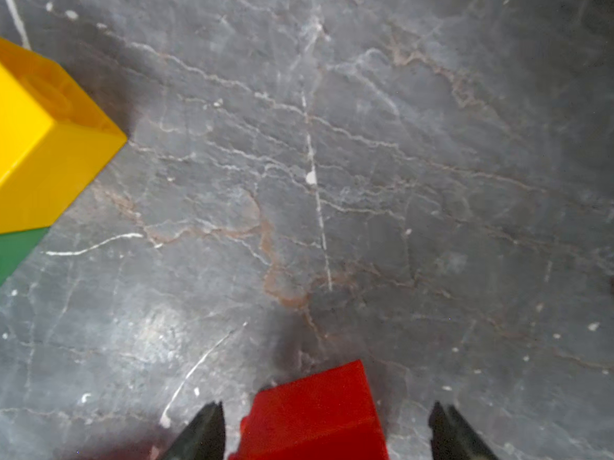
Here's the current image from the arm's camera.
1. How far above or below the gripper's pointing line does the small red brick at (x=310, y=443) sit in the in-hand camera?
In the tool frame, the up-or-down offset from the tool line to the small red brick at (x=310, y=443) is 0.2 cm down.
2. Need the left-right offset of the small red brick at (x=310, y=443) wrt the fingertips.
The off-center distance of the small red brick at (x=310, y=443) from the gripper centerline is 0.6 cm to the left.
